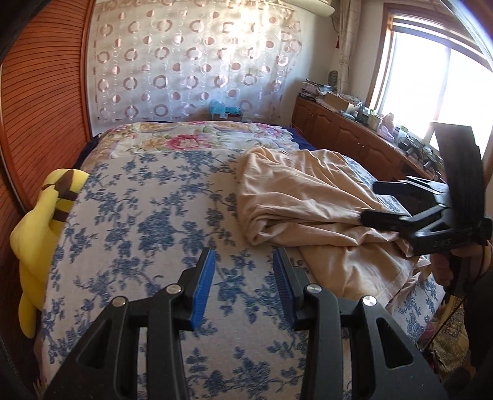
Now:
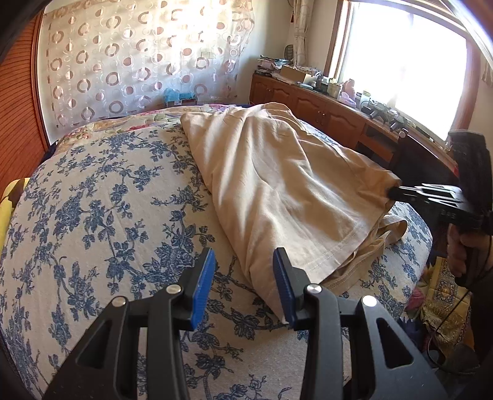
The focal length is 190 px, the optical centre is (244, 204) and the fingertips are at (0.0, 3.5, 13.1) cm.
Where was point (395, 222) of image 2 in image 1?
[425, 265]
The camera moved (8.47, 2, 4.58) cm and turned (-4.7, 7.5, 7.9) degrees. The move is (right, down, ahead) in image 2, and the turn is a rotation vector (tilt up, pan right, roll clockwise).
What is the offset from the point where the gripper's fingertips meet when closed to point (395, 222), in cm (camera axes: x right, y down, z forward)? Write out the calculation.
Same point in image 1: (425, 265)
Lens distortion: too large to triangulate
Depth ~ 19.6 cm
Right of the camera ~ 20.2 cm
Down from the camera ~ 2.5 cm
Offset = (right, down, depth) - fingertips = (20.2, 2.5, 19.6) - (0.0, 3.5, 13.1) = (20.2, -1.0, 6.5) cm
Between the fingers? no
